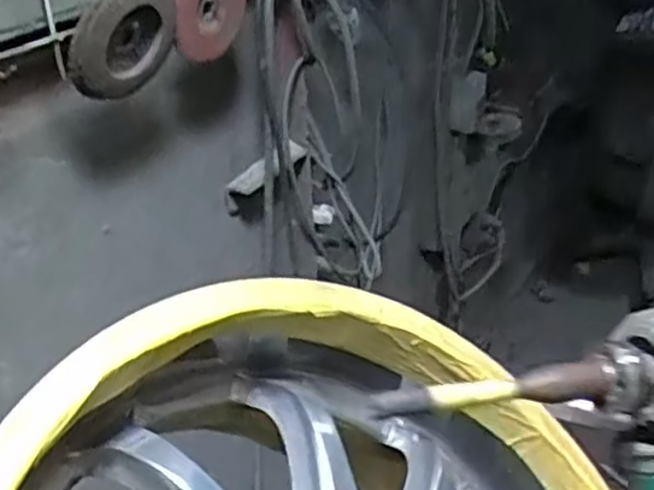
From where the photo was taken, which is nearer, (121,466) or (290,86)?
(121,466)

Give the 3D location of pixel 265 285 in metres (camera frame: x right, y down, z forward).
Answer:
(-0.037, 0.025, 0.474)

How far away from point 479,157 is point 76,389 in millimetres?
1219

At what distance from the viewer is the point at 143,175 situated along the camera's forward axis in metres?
0.704

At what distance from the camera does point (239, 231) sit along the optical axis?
33.02 inches

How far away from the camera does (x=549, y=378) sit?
316 millimetres

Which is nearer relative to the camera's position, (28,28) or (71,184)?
(28,28)

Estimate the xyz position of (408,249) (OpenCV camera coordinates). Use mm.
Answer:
(150, 9, 1426)

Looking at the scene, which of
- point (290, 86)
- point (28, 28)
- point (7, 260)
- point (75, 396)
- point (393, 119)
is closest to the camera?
point (75, 396)

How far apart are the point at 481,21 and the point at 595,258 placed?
0.970 meters

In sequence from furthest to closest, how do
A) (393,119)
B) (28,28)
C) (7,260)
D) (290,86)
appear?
(393,119)
(290,86)
(7,260)
(28,28)

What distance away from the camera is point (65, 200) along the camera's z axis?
64.1 cm

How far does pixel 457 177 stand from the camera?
1.427 m

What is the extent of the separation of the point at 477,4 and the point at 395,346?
2.908 feet

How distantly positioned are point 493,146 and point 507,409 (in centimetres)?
103.1

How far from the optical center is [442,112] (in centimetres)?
131.6

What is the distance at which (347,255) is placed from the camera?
3.226 feet

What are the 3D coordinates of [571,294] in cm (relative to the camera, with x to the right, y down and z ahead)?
(63.9, 12.9, 205.0)

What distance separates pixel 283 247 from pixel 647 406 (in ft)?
1.842

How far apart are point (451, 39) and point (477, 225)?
440 millimetres

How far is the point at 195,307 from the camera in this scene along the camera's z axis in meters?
0.439

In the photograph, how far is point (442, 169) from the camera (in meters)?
1.385

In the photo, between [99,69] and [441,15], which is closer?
[99,69]
